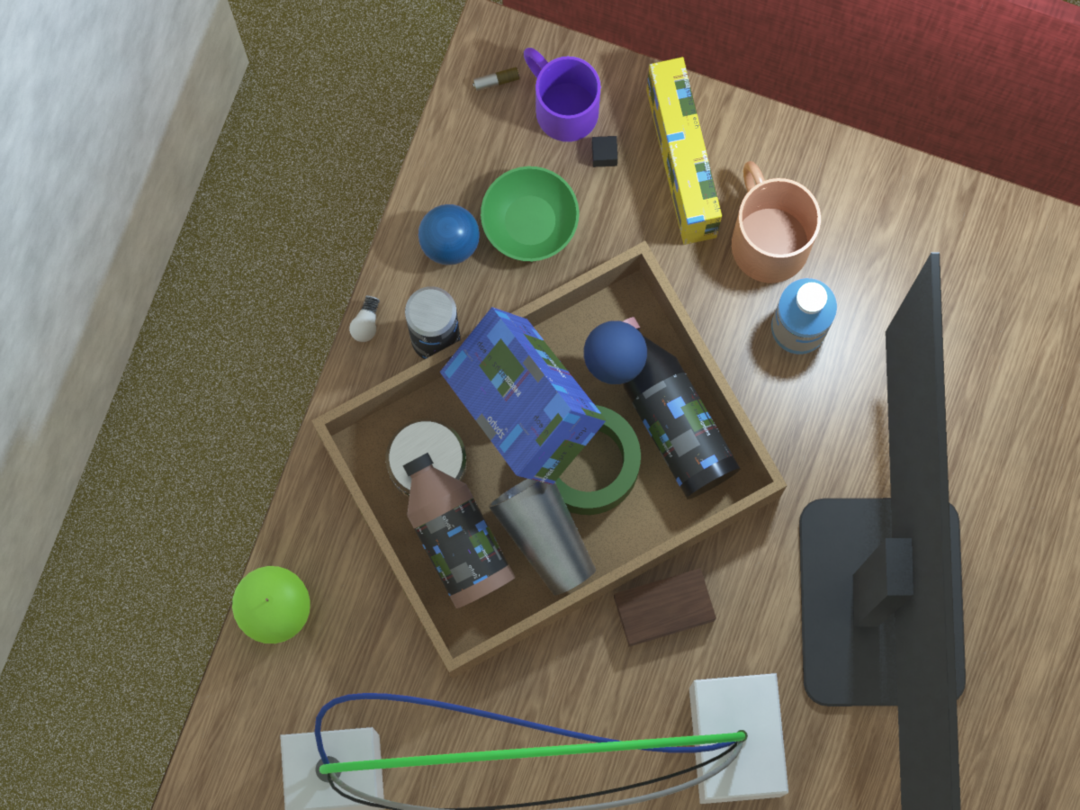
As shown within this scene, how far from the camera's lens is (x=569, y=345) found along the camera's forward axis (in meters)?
2.831

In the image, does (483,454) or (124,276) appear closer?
(483,454)

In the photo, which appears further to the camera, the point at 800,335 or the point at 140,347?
the point at 140,347

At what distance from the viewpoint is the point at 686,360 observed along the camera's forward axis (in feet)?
9.278

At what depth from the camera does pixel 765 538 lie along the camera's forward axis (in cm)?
279.3

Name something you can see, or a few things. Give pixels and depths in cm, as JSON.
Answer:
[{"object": "cup", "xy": [544, 534], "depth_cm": 269.9}, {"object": "mug", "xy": [774, 227], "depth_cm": 285.5}]

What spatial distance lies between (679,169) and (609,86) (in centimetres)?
16.7

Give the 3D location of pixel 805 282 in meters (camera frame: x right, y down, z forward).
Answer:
(0.276, -0.128, 2.739)

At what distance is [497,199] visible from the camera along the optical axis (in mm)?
2850

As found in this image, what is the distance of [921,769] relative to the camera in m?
2.470

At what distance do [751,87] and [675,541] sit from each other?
0.764m

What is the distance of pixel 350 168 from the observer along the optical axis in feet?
11.509

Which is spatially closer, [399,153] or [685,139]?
[685,139]

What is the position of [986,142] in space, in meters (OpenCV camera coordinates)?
(0.534, -0.313, 3.138)

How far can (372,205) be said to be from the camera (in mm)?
3498

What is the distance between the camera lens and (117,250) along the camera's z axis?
3198 millimetres

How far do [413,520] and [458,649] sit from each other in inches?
6.02

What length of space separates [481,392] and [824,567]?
1.354ft
